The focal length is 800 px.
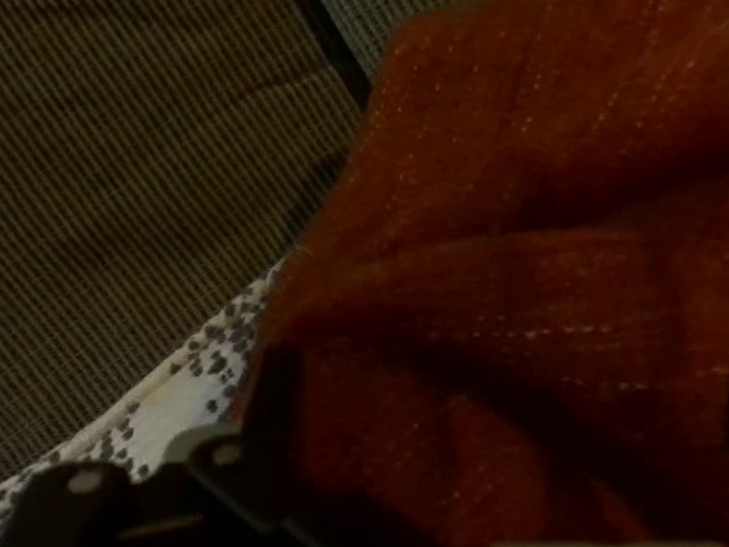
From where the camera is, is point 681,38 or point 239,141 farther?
point 239,141

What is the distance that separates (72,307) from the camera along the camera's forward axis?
43.1cm

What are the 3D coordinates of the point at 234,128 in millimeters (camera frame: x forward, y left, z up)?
(431, 70, 78)

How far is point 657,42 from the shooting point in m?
0.271

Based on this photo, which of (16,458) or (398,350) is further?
(16,458)

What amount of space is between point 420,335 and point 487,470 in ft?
0.139

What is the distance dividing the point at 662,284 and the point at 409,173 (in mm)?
99

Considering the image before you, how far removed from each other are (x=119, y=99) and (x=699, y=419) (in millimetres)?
326

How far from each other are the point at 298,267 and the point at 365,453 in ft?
0.263

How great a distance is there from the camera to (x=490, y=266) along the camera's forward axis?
9.04 inches

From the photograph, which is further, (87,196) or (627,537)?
(87,196)

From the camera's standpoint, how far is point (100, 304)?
433mm

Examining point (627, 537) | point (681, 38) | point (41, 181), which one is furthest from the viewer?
point (41, 181)

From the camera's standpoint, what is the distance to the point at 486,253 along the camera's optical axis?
230 mm

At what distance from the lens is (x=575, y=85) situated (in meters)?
0.275

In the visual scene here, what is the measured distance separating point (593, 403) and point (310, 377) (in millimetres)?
81

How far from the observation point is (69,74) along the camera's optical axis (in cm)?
41.4

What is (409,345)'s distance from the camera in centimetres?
23.3

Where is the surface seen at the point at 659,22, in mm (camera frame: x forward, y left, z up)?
(273, -101, 86)

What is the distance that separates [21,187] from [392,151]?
225mm

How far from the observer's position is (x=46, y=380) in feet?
1.418

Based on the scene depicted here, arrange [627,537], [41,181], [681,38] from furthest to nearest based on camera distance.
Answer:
[41,181], [681,38], [627,537]

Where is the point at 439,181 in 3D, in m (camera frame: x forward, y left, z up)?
(0.252, -0.024, 0.029)
